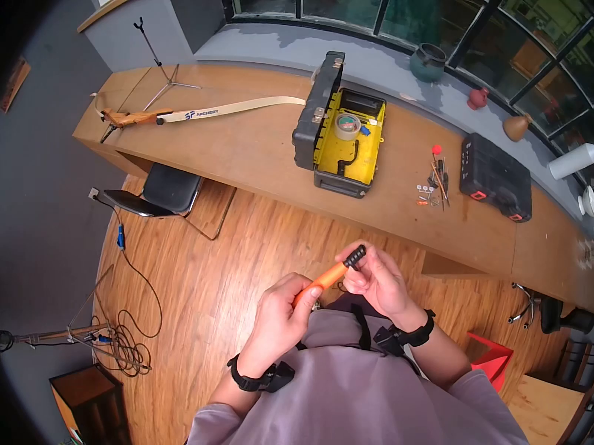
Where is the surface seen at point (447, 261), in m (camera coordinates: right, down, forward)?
(1.101, 0.286, 1.401)

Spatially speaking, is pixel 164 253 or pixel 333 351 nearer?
pixel 333 351

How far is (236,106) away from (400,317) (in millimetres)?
846

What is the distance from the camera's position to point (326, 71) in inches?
20.28

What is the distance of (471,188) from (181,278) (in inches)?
69.57

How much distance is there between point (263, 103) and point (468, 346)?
236.4cm

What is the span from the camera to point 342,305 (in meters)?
0.617

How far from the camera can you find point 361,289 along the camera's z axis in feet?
1.056

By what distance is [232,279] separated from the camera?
58.51 inches

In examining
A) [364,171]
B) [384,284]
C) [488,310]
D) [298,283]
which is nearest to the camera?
[384,284]

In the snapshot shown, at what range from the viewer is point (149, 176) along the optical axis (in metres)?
1.173

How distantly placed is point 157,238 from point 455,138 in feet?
6.476

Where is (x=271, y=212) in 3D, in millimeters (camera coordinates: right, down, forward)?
(-177, -65, 1552)

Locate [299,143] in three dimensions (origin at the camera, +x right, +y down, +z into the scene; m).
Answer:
(0.004, -0.179, 0.494)

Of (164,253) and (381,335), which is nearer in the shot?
(381,335)

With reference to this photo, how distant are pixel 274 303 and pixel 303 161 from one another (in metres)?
0.392

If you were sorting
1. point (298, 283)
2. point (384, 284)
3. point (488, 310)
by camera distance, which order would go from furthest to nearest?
point (488, 310)
point (298, 283)
point (384, 284)

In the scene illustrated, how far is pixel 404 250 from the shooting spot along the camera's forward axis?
1.476m

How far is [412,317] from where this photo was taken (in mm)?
293

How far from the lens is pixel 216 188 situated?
1579mm

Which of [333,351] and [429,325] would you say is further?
[333,351]

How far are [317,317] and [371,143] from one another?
624mm

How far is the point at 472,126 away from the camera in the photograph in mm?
663
